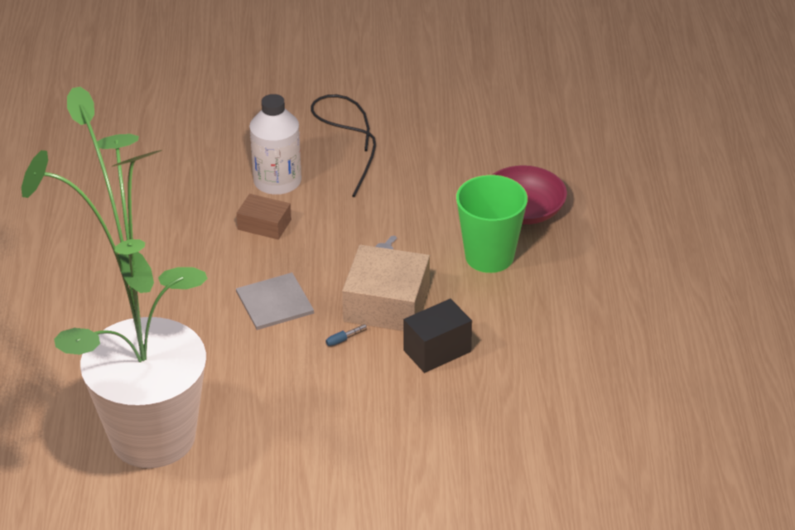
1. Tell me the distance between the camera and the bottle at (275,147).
2.45 meters
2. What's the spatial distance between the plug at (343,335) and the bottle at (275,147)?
0.30 meters
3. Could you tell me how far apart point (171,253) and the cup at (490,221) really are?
0.41 meters
